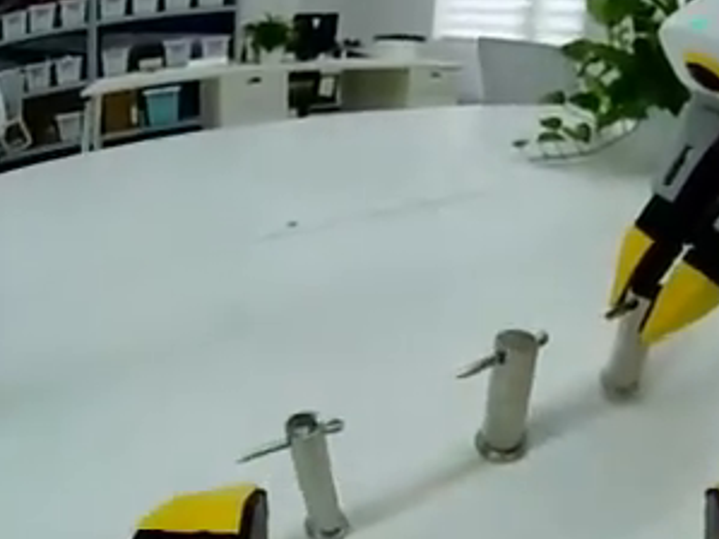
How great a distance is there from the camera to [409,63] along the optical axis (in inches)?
120.75

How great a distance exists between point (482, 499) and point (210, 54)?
5.03 m

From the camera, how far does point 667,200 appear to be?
8.88 inches

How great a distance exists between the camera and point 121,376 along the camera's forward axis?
29.3cm

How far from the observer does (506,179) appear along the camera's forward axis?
656 millimetres

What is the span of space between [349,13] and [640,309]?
5.74m

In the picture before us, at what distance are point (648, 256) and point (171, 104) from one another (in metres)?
4.67

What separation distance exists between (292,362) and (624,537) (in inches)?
8.21

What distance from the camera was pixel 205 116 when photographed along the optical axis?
129.95 inches

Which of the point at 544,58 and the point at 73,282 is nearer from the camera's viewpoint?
the point at 73,282

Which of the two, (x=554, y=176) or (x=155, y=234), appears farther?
(x=554, y=176)

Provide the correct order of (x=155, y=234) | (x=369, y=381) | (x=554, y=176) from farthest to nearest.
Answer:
(x=554, y=176) > (x=155, y=234) > (x=369, y=381)

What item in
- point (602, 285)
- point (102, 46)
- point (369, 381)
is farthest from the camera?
point (102, 46)

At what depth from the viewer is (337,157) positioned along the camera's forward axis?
758 millimetres

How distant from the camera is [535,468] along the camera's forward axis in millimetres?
220

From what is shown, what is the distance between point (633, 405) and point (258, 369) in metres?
0.22

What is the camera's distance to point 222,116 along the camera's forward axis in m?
2.68

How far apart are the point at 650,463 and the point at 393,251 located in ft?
0.94

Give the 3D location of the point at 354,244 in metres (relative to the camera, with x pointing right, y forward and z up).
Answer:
(-0.004, 0.463, 0.023)

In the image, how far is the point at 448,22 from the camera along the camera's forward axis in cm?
394.4

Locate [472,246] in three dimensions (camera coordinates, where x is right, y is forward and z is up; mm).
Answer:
(102, 456, 21)

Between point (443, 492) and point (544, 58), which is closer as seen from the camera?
point (443, 492)

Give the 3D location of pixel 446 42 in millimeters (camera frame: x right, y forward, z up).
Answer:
(610, 3680, 1778)
